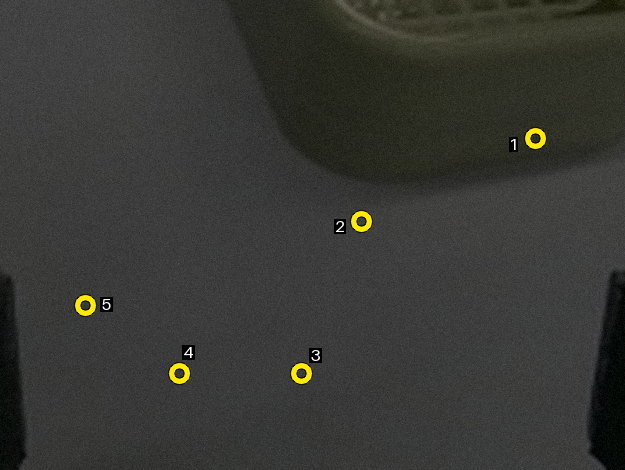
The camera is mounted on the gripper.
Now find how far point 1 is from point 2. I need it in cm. approximately 4.3 cm
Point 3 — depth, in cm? approximately 14.4 cm
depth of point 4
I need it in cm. approximately 13.9 cm
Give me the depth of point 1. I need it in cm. approximately 17.9 cm
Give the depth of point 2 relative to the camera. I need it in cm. approximately 16.7 cm
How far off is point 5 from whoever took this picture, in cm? approximately 14.4 cm
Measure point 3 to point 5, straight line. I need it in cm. approximately 4.0 cm
